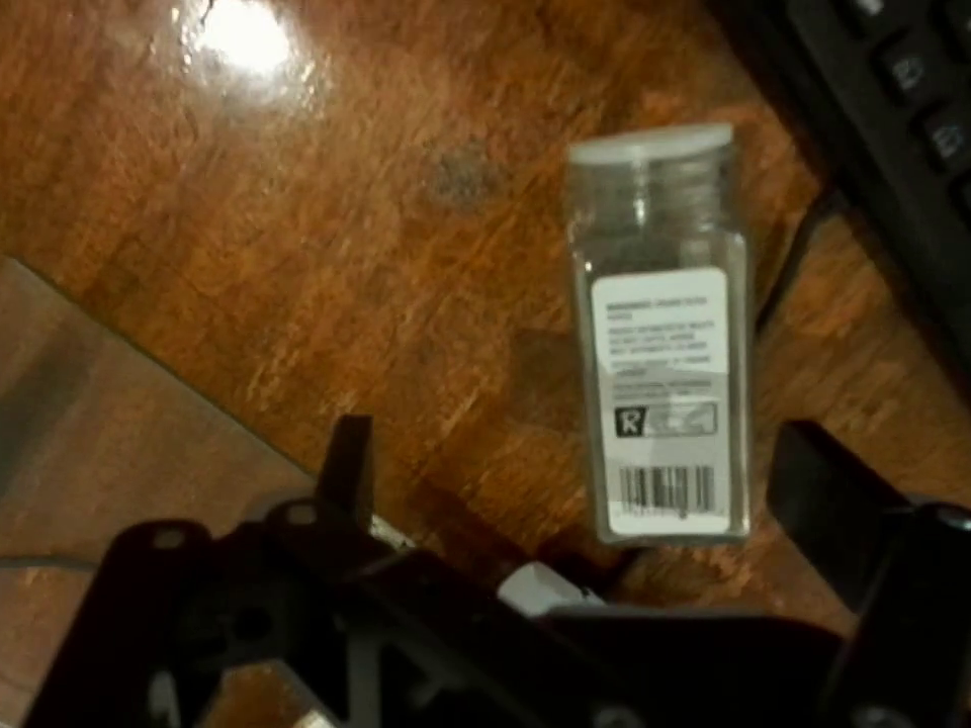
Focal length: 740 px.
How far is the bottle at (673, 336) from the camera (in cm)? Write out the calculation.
Physical size ≈ 4.1 cm
Edges: (580, 344), (752, 330)
Size in pixels = √((752 - 580)² + (344 - 330)²) = 173 px
Depth = focal length × physical size / size in pixels = 740 × 4.1 / 173 = 17.5 cm
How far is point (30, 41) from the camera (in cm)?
21.4
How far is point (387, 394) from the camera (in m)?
0.244
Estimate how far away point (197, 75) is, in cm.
21.3
